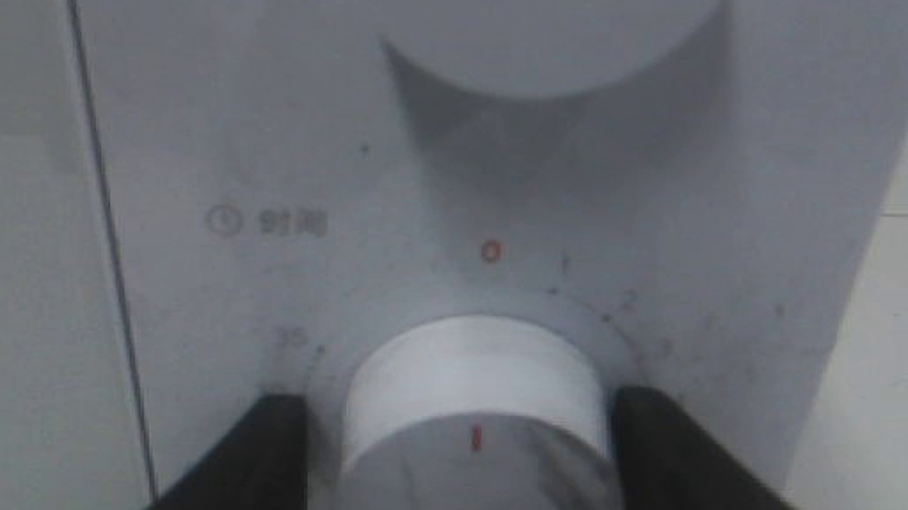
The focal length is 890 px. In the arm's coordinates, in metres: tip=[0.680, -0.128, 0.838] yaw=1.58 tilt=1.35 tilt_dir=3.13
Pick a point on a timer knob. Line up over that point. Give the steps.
Timer knob: pixel (477, 446)
Spot straight below the gripper: (454, 457)
Gap right in the image ≈ 0.001 m
Gap up in the image ≈ -0.009 m
Image right, in the arm's axes = (cos(yaw), sin(yaw)) = (cos(1.58), sin(1.58)) = (-0.009, 1.000)
Image up, in the arm's axes = (-sin(yaw), cos(yaw)) = (-1.000, -0.009)
Move = gap right × image right + gap up × image up = 0.001 × (-0.009, 1.000) + (-0.009) × (-1.000, -0.009) = (0.009, 0.001) m
Goal = tip + move = (0.680, -0.128) + (0.009, 0.001) = (0.689, -0.127) m
Distance to move = √(0.009² + 0.001²) = 0.009 m
Lined up to begin with (within 0.02 m)? 0.009 < 0.02, so yes
